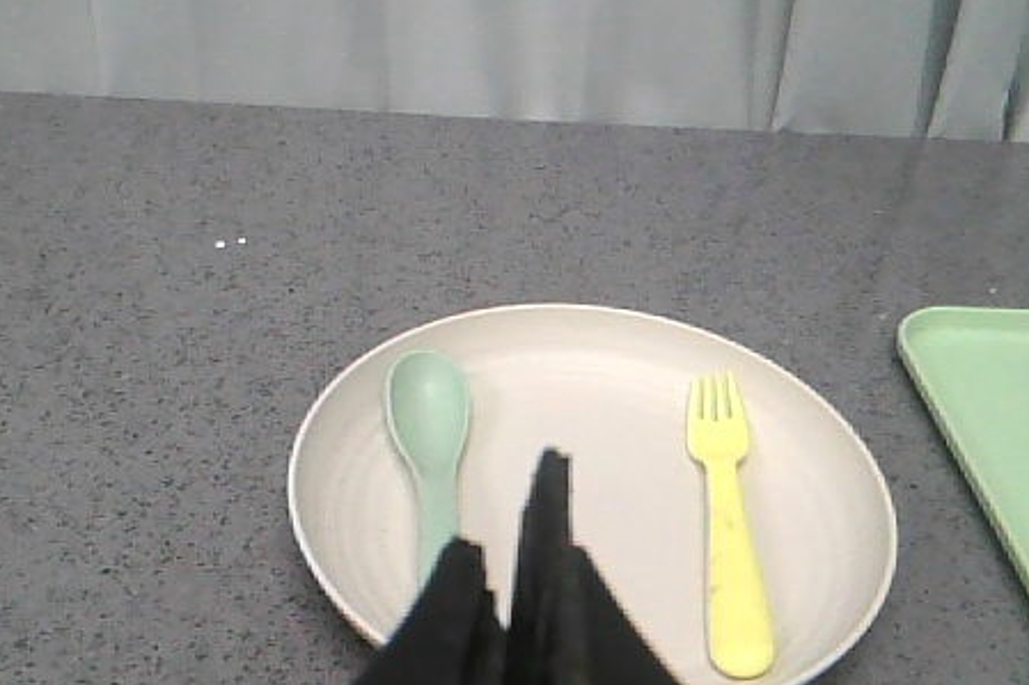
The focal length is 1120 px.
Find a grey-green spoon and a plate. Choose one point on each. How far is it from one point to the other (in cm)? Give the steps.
Grey-green spoon: at (425, 379), depth ≈ 47.2 cm
Plate: at (578, 379), depth ≈ 50.5 cm
Difference in the image plane ≈ 6.6 cm
Depth difference = 50.5 - 47.2 = 3.3 cm
Straight-line distance = √(difference in the image plane² + depth difference²) = √(6.6² + 3.3²) = 7.4 cm
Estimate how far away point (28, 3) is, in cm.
69.4
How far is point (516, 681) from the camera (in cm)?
11.3
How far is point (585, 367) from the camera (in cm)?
50.9
